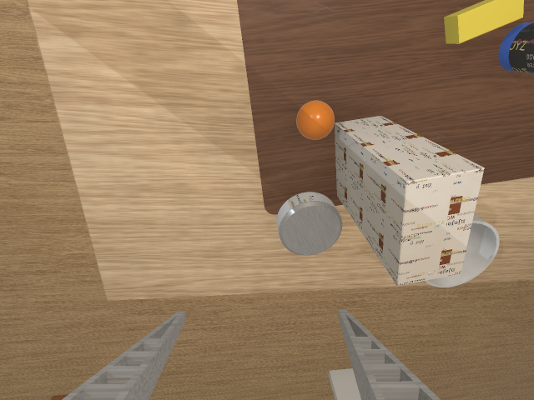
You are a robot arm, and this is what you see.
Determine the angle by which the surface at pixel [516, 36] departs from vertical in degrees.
approximately 1°
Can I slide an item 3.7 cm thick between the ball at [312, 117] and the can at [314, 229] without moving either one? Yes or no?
yes
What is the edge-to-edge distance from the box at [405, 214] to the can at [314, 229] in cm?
approximately 1.0 cm
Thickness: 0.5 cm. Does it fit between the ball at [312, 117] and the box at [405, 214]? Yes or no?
yes
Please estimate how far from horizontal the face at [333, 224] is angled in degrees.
approximately 0°
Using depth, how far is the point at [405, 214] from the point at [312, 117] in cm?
approximately 14.7 cm
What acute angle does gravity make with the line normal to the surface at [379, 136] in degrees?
approximately 90°
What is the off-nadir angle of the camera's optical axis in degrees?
approximately 28°
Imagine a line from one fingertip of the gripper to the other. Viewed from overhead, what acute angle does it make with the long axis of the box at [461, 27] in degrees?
approximately 20°
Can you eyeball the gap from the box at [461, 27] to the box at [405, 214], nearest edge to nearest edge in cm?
approximately 10.1 cm
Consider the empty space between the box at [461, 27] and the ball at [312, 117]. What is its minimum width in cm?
approximately 14.8 cm
